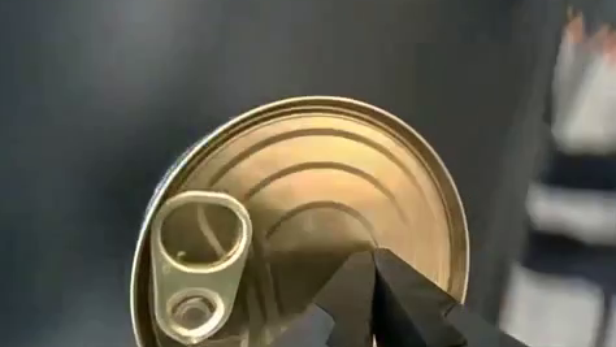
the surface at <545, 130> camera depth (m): 0.144
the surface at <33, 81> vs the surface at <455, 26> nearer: surface at <33, 81>
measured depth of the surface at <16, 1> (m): 0.096
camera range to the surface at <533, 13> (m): 0.138
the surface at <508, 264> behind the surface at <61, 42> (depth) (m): 0.047
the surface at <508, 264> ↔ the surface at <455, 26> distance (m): 0.084
